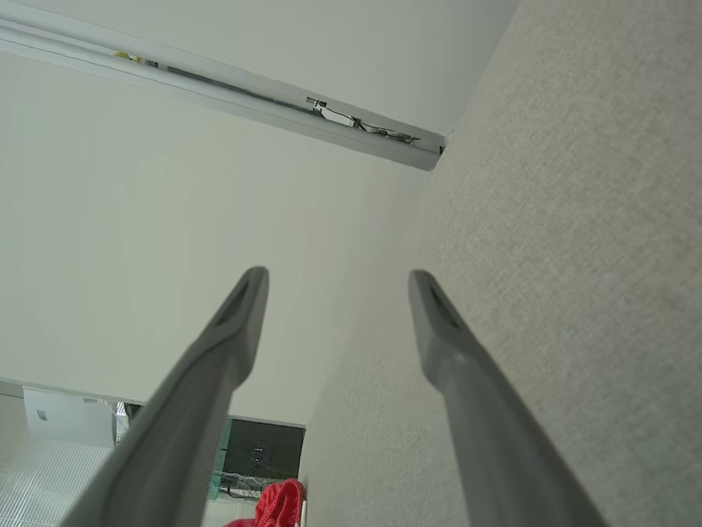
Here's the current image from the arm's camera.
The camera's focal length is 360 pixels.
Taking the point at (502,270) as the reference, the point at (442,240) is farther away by 8.6 cm.
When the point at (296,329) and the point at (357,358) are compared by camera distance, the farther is the point at (296,329).
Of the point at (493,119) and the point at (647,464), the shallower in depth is the point at (647,464).
